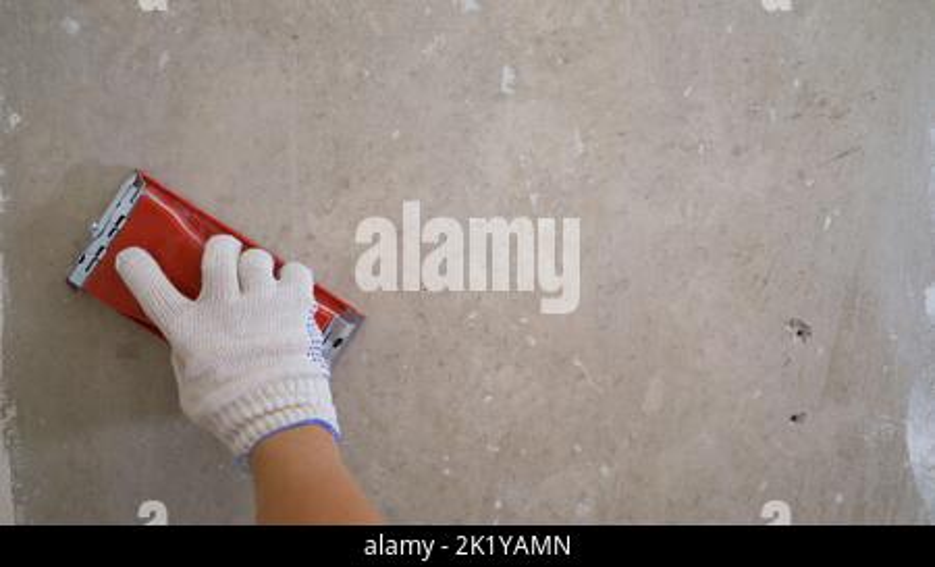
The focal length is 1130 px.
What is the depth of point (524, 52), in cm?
90.6
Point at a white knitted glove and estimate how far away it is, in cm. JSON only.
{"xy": [239, 343], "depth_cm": 82.0}
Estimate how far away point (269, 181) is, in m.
0.895
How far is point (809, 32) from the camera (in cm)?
92.2
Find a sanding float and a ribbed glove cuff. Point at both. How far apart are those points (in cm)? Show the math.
Sanding float: at (177, 256), depth ≈ 85.7 cm
Ribbed glove cuff: at (275, 412), depth ≈ 80.5 cm
Offset across the image ≈ 14.0 cm
Depth offset = 85.7 − 80.5 = 5.2 cm
Total distance = √(offset across the image² + depth offset²) = √(14.0² + 5.2²) = 14.9 cm
